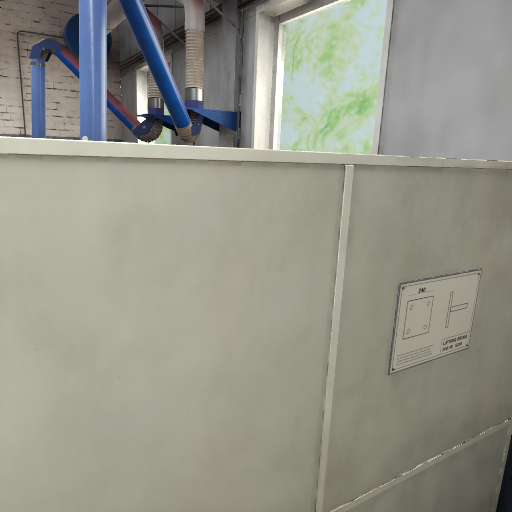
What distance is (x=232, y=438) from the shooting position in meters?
1.090

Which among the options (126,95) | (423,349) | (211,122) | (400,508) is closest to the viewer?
(423,349)

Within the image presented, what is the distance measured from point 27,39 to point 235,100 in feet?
13.834

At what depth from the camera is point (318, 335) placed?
3.841 feet

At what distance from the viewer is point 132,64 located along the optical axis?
6184mm

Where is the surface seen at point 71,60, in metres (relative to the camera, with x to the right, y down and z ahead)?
(-1.963, -2.080, 4.560)

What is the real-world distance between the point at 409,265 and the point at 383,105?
4.752ft

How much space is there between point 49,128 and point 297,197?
21.602 feet

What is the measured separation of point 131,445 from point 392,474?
101.6 cm

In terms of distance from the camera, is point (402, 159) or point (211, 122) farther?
point (211, 122)

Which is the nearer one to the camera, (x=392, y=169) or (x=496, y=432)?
(x=392, y=169)

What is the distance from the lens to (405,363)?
140.3 centimetres

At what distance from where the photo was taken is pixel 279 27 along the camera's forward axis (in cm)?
343.3

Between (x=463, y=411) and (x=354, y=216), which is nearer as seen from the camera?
(x=354, y=216)

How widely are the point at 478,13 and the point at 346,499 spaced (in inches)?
82.20

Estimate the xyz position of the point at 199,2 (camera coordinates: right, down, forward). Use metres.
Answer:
(-0.462, -2.072, 3.504)

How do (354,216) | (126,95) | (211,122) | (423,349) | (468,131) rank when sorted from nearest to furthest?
1. (354,216)
2. (423,349)
3. (468,131)
4. (211,122)
5. (126,95)

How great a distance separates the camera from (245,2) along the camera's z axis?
3494 millimetres

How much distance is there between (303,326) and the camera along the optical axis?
113.4 centimetres

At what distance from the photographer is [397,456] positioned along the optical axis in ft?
4.950

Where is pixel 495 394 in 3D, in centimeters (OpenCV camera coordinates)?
(100.4, 58.0, 179.6)

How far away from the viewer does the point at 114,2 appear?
4.649m

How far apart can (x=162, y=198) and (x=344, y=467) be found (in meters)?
1.046
